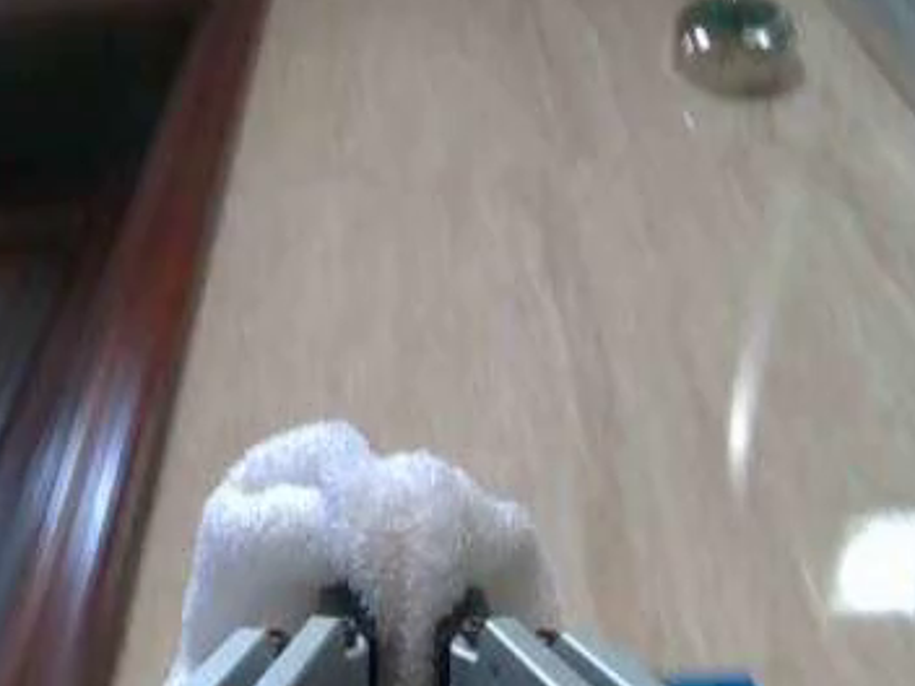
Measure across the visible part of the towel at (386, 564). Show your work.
Real span ~ 8.7 cm
Edges: (192, 551), (547, 576)
Span in the image = sqrt((547 - 192)**2 + (576 - 551)**2) = 356 px
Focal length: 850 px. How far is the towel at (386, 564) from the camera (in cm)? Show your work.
Depth = focal length * real span / span in the image = 850 * 8.7 / 356 = 20.8 cm
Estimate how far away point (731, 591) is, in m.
0.376
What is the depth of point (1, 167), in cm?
92.8
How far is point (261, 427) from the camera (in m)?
0.477
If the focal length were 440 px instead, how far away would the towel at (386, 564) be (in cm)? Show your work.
Depth = focal length * real span / span in the image = 440 * 8.7 / 356 = 10.8 cm
